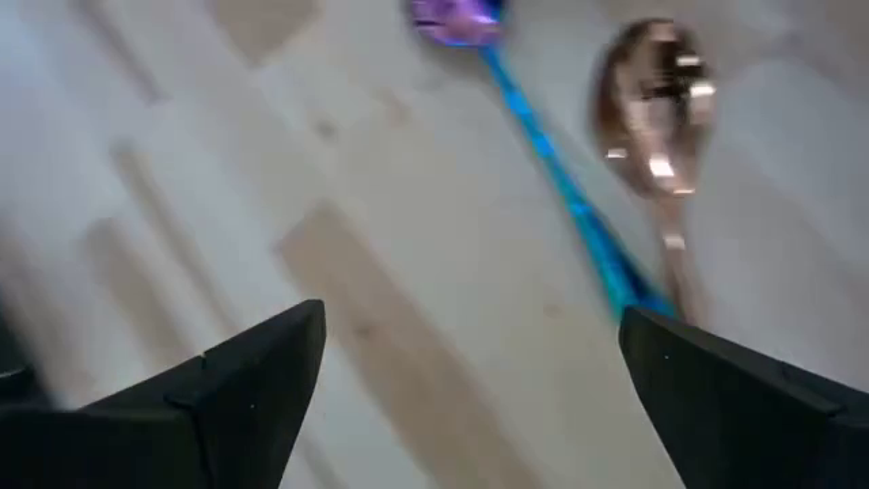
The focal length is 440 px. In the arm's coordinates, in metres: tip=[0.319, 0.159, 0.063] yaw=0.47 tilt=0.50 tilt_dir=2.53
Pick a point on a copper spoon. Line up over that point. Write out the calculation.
Copper spoon: pixel (653, 106)
Spot straight below the gripper: (506, 307)
Error right in the picture ≈ 0.053 m
Error up in the picture ≈ 0.072 m
Picture right, in the arm's axes = (cos(yaw), sin(yaw)) = (cos(0.47), sin(0.47)) = (0.892, 0.453)
Picture up, in the arm's axes = (-sin(yaw), cos(yaw)) = (-0.453, 0.892)
Move = error right · picture right + error up · picture up = 0.053 · (0.892, 0.453) + 0.072 · (-0.453, 0.892) = (0.015, 0.088) m
Goal = tip + move = (0.319, 0.159) + (0.015, 0.088) = (0.334, 0.247) m
Distance to move = √(0.015² + 0.088²) = 0.089 m
Already lined up (within 0.02 m)? 0.089 ≥ 0.02, so no
